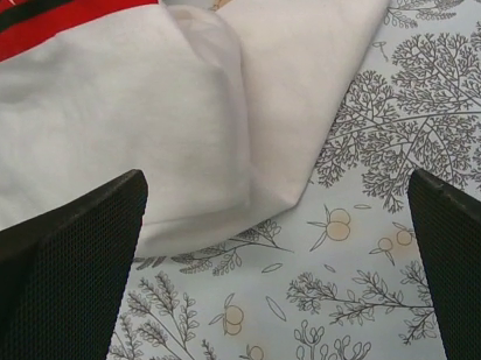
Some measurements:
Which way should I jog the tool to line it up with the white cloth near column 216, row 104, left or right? left
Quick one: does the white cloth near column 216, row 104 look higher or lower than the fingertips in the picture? higher
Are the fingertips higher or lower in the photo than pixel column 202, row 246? higher
